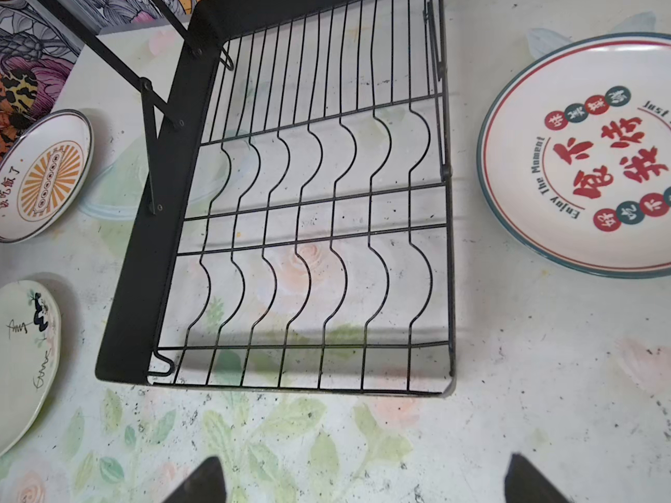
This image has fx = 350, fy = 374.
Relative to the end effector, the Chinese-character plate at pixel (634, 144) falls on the right.
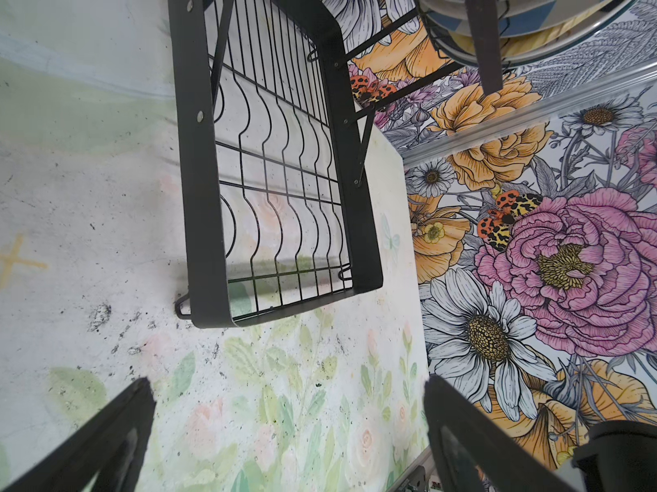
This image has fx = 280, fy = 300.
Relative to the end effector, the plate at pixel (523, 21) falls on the right.
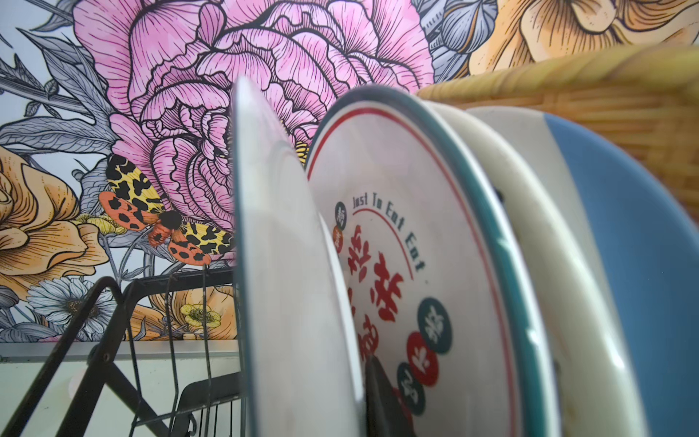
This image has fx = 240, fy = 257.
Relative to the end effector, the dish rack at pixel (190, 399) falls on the left.
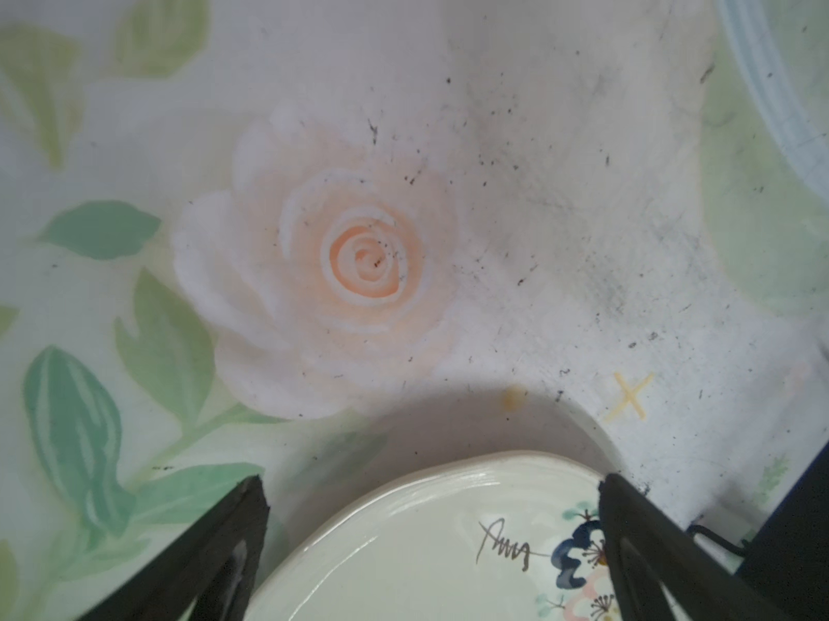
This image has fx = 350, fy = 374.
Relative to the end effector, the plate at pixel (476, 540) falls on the right.
